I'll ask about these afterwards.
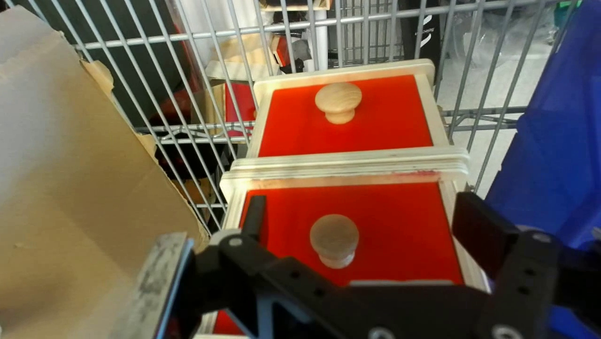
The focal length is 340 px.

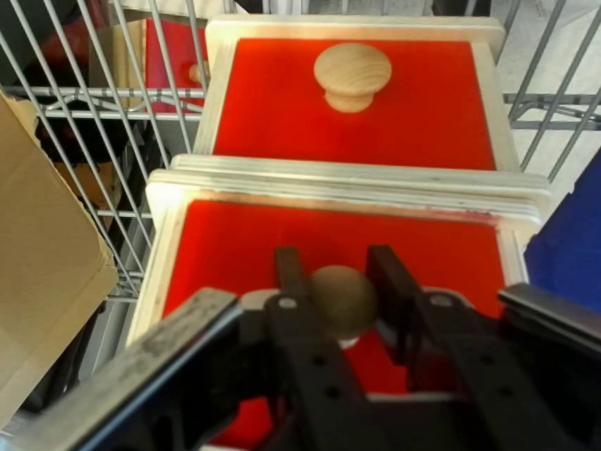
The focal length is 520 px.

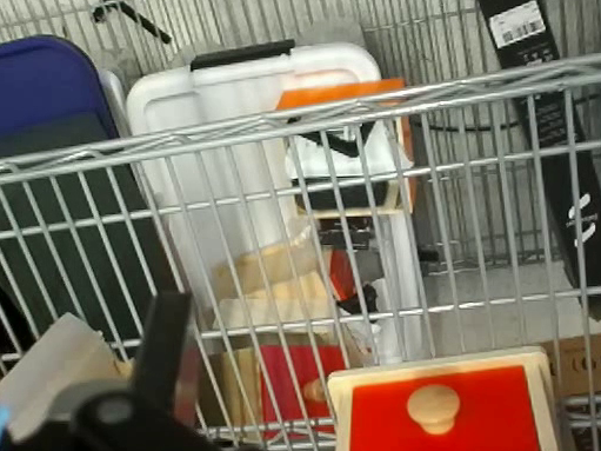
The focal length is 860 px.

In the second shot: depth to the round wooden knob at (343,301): 15.9 centimetres.
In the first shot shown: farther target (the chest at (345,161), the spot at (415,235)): The chest at (345,161).
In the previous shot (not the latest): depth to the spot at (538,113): 34.3 centimetres.
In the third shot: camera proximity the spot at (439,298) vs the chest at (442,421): The chest at (442,421).
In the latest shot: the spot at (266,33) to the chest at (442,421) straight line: 77.7 centimetres.
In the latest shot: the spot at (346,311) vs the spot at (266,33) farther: The spot at (266,33).
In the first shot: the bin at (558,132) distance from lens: 23.1 centimetres.
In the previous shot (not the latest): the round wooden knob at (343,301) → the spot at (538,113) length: 24.7 centimetres.
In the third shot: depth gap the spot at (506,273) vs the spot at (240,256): 17.4 centimetres.
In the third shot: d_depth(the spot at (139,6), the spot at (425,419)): 70.4 centimetres.
